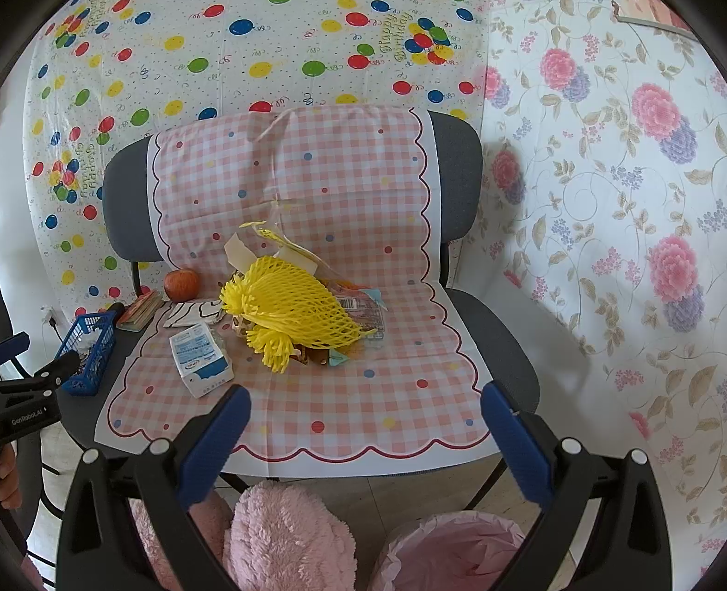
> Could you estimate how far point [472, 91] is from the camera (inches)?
About 23.3 in
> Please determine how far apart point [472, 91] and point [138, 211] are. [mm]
About 865 mm
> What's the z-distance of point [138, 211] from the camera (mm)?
About 436 mm
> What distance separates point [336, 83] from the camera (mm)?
About 523 mm
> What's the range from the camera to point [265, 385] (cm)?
About 33.4 cm
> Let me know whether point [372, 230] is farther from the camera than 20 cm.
Yes
